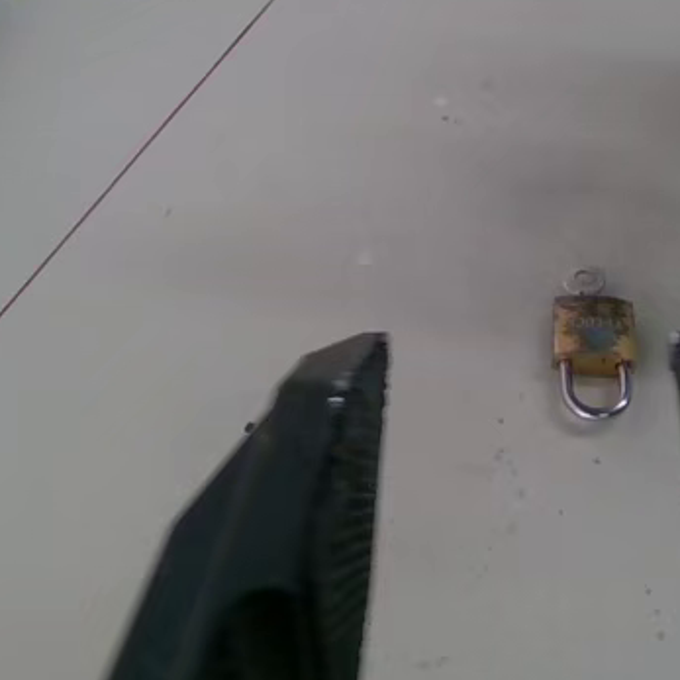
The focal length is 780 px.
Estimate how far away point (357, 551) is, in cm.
7.5
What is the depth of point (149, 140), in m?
0.294
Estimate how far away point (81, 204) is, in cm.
26.9
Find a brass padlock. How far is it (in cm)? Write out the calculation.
Location: (594, 326)
Edges: (553, 344), (633, 344)
Size in the image = 633 - 553 = 80 px
Real size ~ 2.3 cm
Depth = focal length * real size / size in the image = 780 * 2.3 / 80 = 22.4 cm
